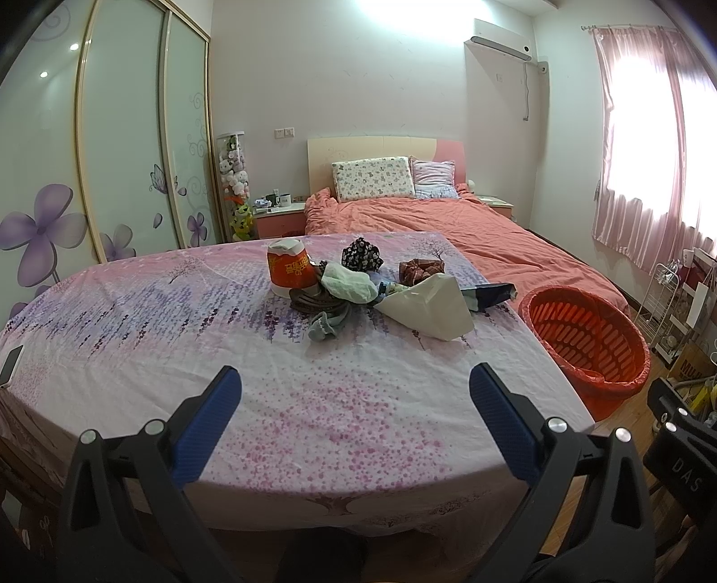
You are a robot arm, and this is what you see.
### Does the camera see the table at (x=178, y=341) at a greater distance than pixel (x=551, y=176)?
No.

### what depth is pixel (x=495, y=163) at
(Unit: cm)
Around 246.4 centimetres.

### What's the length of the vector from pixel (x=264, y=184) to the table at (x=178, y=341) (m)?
~2.268 metres

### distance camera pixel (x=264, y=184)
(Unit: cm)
225.1 centimetres.

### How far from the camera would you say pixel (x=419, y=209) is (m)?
The depth is 1.915 metres.

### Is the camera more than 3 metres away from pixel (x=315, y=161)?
No.

